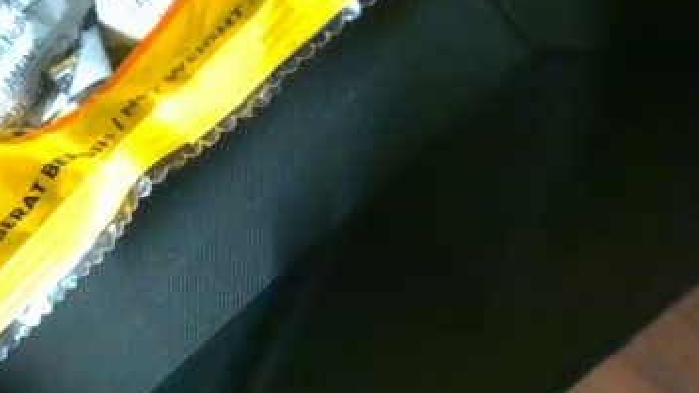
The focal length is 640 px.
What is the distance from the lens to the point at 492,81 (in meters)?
0.149

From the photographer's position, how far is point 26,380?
13.7cm

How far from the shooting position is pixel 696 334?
6.75 inches

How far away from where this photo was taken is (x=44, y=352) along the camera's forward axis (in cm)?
13.7

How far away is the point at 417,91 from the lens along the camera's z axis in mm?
146

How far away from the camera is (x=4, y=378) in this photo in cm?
13.5

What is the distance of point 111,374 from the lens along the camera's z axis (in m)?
0.141

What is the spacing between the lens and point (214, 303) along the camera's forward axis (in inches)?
5.67

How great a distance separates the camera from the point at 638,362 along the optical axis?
0.170 metres
